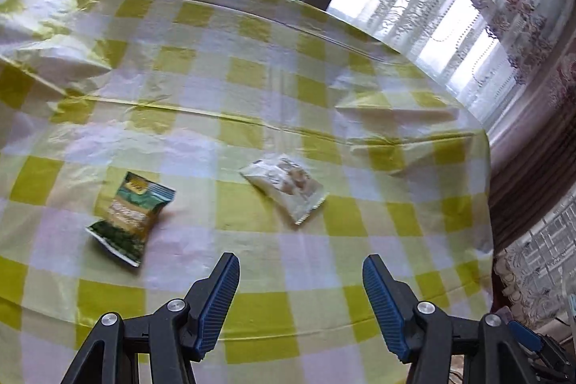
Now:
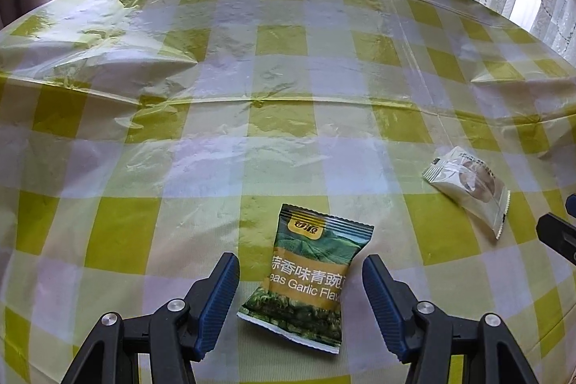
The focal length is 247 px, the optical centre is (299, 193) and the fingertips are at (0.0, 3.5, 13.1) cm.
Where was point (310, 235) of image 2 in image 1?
[137, 191]
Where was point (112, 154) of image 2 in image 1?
[40, 127]
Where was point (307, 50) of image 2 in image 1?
[189, 70]
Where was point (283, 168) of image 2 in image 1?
[139, 153]
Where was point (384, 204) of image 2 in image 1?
[199, 184]
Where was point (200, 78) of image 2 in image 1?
[110, 82]
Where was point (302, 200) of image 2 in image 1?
[142, 173]
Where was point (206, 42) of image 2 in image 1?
[122, 53]
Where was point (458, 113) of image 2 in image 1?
[305, 130]
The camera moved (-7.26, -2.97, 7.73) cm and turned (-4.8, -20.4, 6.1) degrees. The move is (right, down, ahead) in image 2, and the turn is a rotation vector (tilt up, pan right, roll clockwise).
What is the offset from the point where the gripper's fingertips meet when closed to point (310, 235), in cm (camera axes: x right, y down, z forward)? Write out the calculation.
In image 1: (137, 191)
Lens distortion: too large to triangulate
Depth ~ 13.2 cm
Right of the camera = (x - centre x) * depth / focal length = (310 - 299) * 13.2 / 247 = 0.6 cm
Down from the camera = (y - centre y) * depth / focal length = (235 - 193) * 13.2 / 247 = 2.2 cm
Offset = (right, down, depth) - fingertips = (0.6, 2.2, 13.2) - (0.0, 3.5, 13.1) = (0.6, -1.3, 0.1) cm
Between the fingers? maybe
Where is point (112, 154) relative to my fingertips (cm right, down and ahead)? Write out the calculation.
In image 1: (40, 127)
Lens distortion: too large to triangulate
Depth ~ 16.4 cm
Right of the camera ~ -16.0 cm
Down from the camera ~ -3.4 cm
Offset = (right, down, depth) - fingertips = (-16.0, -3.4, 16.4) - (0.0, 3.5, 13.1) = (-16.0, -6.9, 3.3) cm
Between the fingers? no
